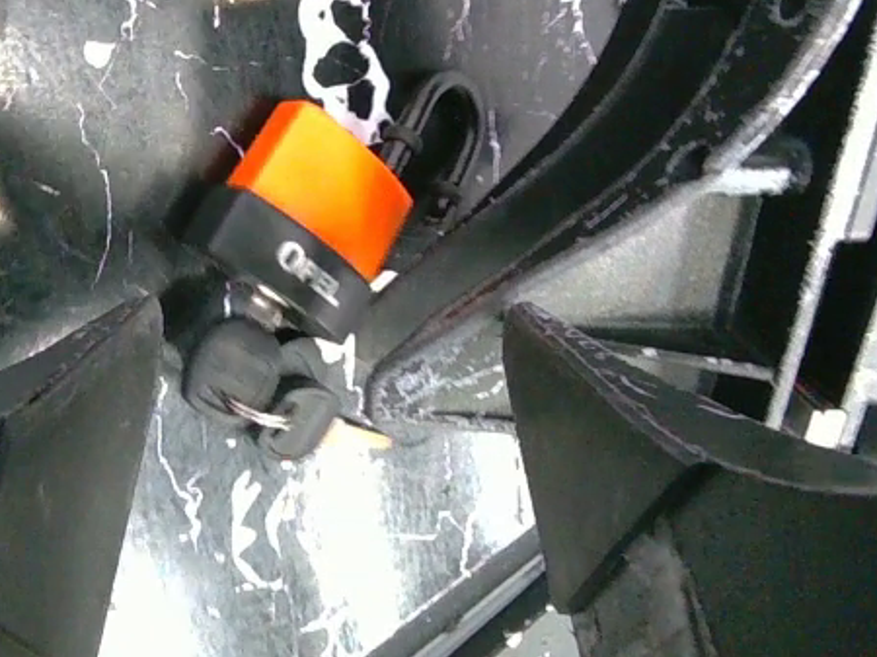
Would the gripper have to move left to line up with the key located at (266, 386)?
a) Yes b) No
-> a)
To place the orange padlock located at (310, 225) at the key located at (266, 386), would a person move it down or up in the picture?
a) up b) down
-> b)
